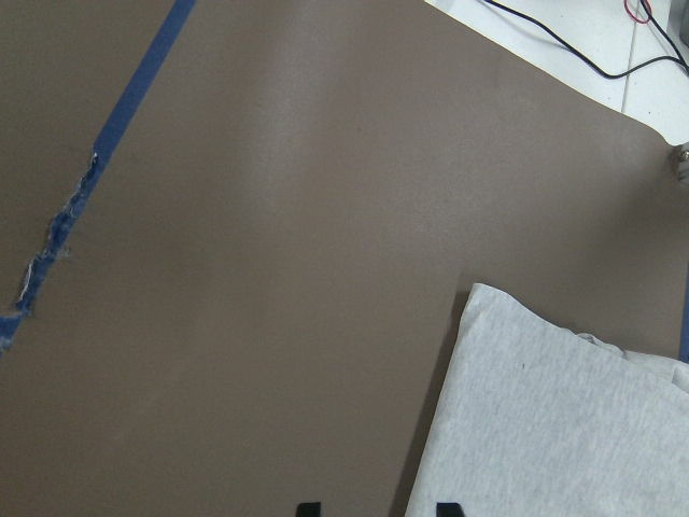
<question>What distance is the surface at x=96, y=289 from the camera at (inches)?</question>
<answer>Approximately 9.5 in</answer>
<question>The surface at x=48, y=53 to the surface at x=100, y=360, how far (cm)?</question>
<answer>Approximately 16.0 cm</answer>
